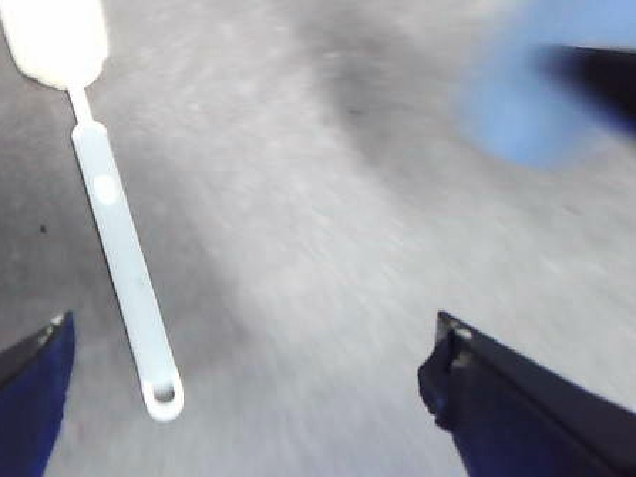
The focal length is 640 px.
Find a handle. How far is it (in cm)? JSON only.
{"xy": [160, 379], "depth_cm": 32.9}
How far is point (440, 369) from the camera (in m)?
0.126
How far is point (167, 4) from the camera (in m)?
0.444
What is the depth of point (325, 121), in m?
0.432
